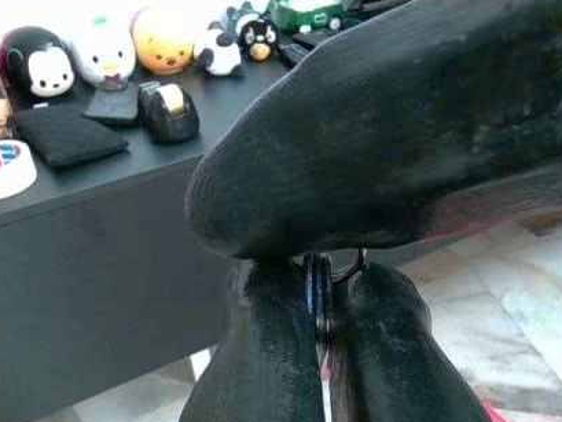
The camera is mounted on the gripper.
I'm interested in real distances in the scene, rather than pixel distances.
**Question:** Tell me how far it is between the point at column 15, row 267 and the point at column 327, row 171.
**Answer:** 69.2 centimetres

**Question:** Measure how far the point at column 144, row 13 and the point at column 220, row 364 are from each other.
**Answer:** 99.6 centimetres

**Question:** I want to know how far the point at column 283, row 304 is from the camera.
**Answer:** 7.4 centimetres

**Question:** How far away from the viewer does the point at column 496, row 367 sit?
**Answer:** 110.3 centimetres

